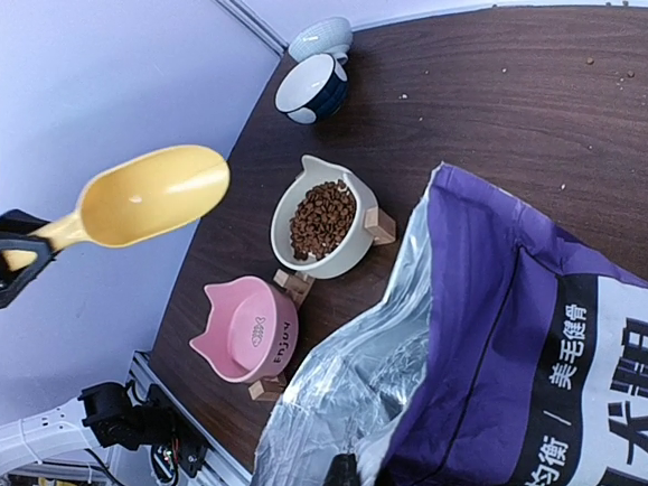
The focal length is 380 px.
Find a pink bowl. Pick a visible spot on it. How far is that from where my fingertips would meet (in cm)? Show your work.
Where the fingertips would meet: pixel (359, 469), depth ≈ 9.2 cm
Pink bowl: pixel (247, 342), depth ≈ 45.2 cm
Ahead = object depth - fingertip depth = 45.2 - 9.2 = 36.0 cm
Right of the fingertips ≈ -13.2 cm
Down from the fingertips ≈ 3.9 cm
Straight-line distance = √(ahead² + right² + down²) = √(36.0² + (-13.2)² + 3.9²) = 38.5 cm
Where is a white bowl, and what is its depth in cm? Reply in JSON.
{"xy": [349, 252], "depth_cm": 38.9}
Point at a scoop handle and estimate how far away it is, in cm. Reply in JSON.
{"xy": [65, 232], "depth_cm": 22.3}
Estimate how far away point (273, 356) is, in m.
0.393
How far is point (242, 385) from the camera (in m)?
0.469
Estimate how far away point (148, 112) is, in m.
0.590
